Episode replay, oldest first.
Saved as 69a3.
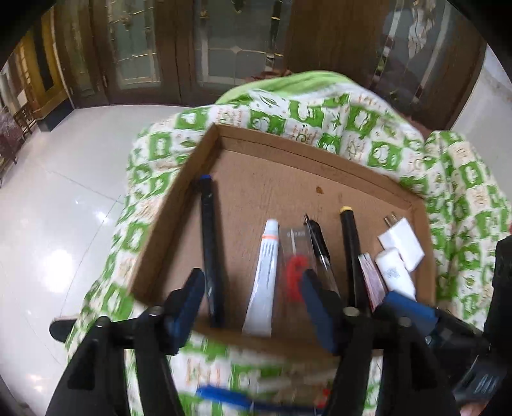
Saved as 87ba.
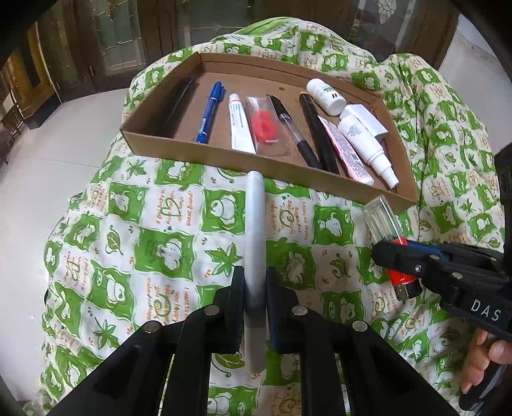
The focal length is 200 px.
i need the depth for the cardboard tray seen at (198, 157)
0.158 m

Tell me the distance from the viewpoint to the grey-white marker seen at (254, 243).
0.111 m

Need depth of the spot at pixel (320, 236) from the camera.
0.161 m

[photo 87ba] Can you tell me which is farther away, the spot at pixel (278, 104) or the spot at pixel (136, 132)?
the spot at pixel (278, 104)

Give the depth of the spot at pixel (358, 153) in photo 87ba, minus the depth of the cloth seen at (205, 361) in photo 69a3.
0.068 m

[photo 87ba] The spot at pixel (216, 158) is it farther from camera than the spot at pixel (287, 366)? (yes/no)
yes

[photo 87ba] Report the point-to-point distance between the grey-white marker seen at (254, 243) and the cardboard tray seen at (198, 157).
0.095 m

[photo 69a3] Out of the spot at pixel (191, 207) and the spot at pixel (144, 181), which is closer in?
the spot at pixel (191, 207)

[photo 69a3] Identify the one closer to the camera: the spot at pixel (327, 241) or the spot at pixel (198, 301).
the spot at pixel (198, 301)

